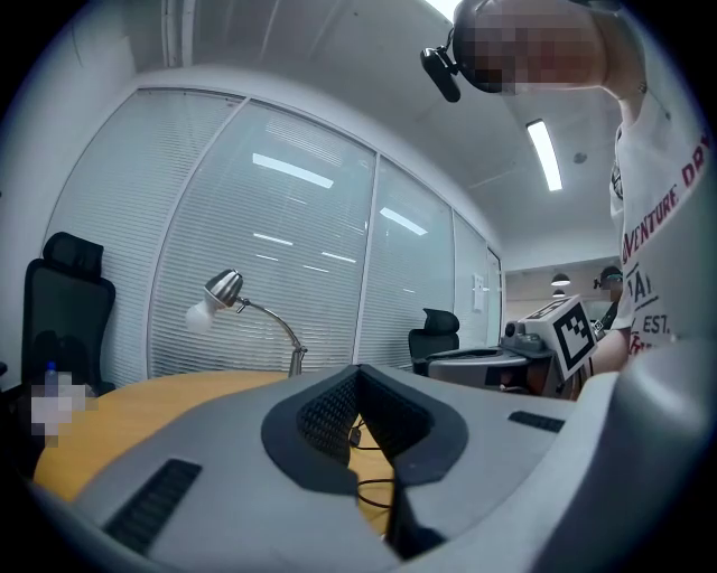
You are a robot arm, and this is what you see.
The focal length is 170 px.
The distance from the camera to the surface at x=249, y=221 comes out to 72.8 cm.
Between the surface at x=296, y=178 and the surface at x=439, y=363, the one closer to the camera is the surface at x=439, y=363.
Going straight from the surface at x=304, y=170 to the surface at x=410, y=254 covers 94.6 cm.
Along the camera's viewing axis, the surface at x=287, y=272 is 81.0 cm out.
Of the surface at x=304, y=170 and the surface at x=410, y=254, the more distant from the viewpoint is the surface at x=410, y=254.
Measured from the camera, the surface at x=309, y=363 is 82.1 cm away.
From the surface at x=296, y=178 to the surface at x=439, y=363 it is 109.4 cm.
